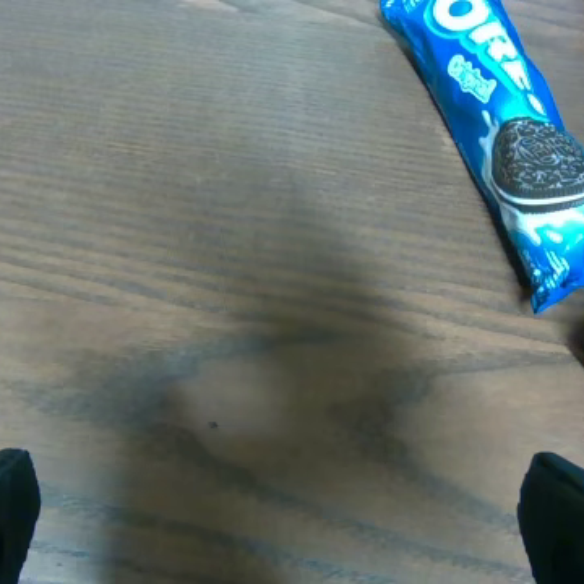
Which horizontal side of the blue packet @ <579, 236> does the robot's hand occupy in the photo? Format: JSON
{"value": "left"}

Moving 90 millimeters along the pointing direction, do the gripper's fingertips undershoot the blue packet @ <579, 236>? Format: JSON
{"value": true}

